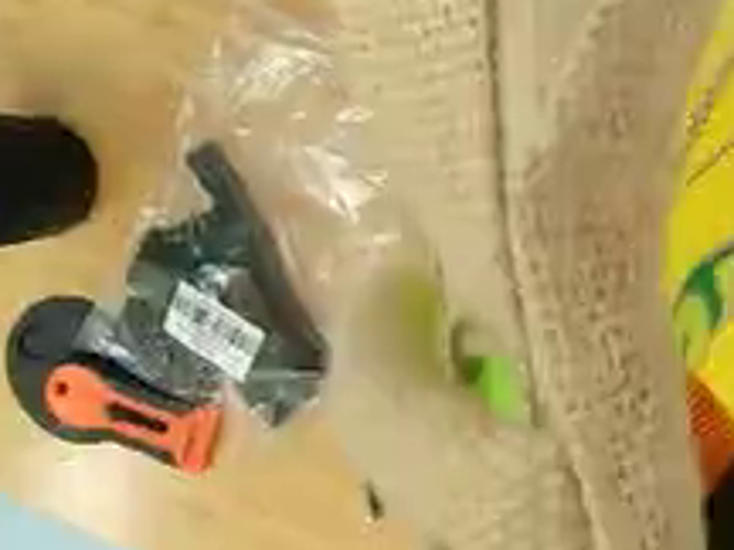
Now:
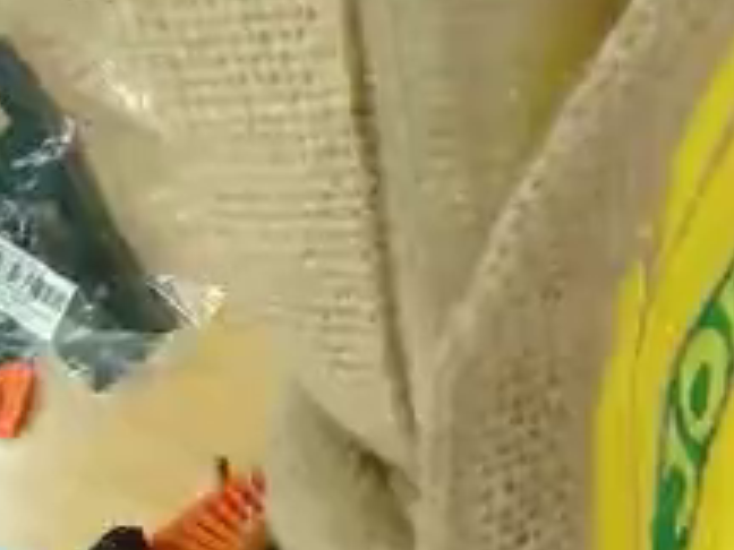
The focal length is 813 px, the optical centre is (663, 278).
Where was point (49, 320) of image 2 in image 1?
[242, 362]
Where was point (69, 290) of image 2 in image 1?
[259, 336]
